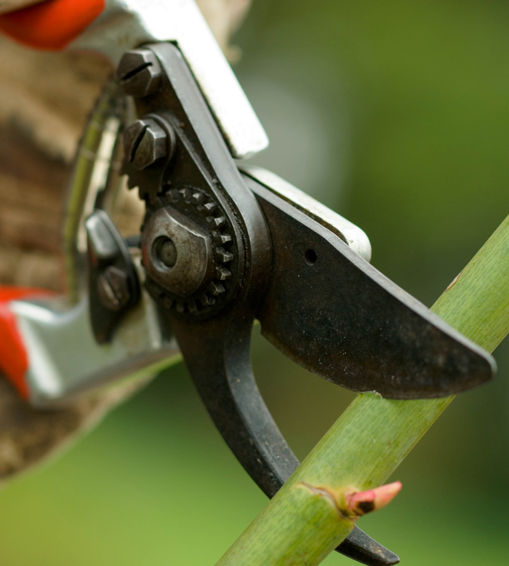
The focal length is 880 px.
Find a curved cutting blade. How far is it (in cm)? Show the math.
Location: (356, 316)
Opposite edges: (245, 178), (458, 392)
Size in the image = √((458 − 245)² + (392 − 178)²) = 302 px
Actual size ≈ 4.5 cm
Depth = focal length × actual size / size in the image = 880 × 4.5 / 302 = 13.1 cm
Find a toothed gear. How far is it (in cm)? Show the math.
Location: (220, 249)
Opposite edges: (191, 186), (205, 315)
Size in the image = √((205 − 191)² + (315 − 186)²) = 130 px
Actual size ≈ 2.1 cm
Depth = focal length × actual size / size in the image = 880 × 2.1 / 130 = 14.2 cm
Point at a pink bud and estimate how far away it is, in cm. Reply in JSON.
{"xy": [371, 498], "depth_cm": 11.9}
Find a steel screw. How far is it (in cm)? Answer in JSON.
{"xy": [145, 143], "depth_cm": 14.7}
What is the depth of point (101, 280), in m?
0.17
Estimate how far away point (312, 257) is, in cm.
13.7
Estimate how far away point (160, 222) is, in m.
0.15
